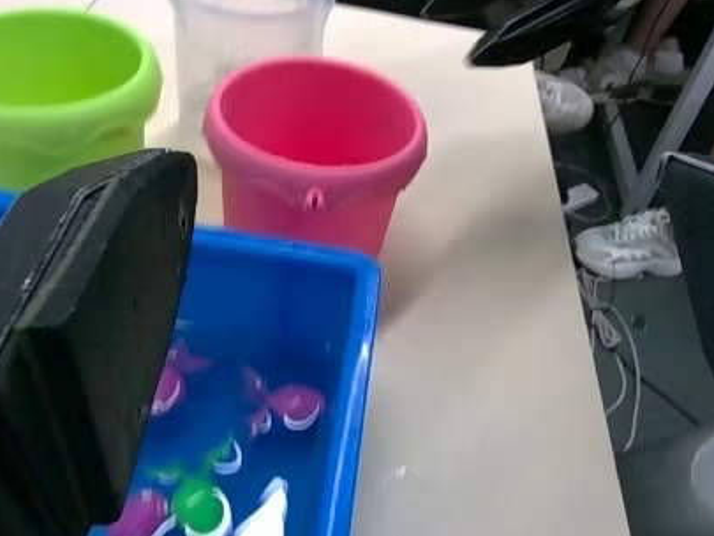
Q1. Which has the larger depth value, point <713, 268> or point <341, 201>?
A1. Point <341, 201>

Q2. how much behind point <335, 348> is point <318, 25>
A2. Approximately 14.0 centimetres

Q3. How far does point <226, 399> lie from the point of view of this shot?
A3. Approximately 31.9 centimetres

